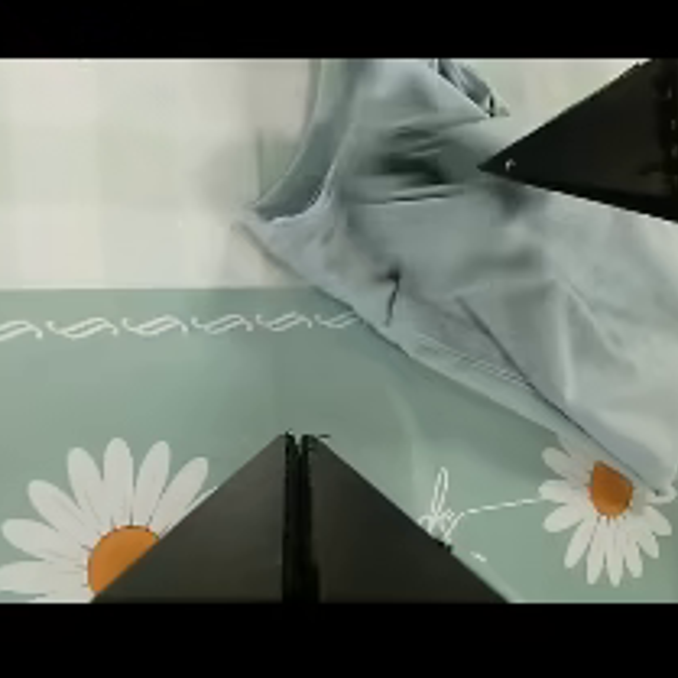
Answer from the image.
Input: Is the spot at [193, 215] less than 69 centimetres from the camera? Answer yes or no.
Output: Yes
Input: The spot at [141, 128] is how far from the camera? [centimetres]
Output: 38.1 centimetres or so.
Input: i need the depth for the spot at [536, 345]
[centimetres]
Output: It's roughly 46.2 centimetres from the lens.
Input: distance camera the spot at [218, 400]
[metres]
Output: Maybe 0.387 metres.
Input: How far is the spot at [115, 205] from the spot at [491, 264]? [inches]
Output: I'd say 8.3 inches.
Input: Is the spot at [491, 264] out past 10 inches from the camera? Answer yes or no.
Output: Yes
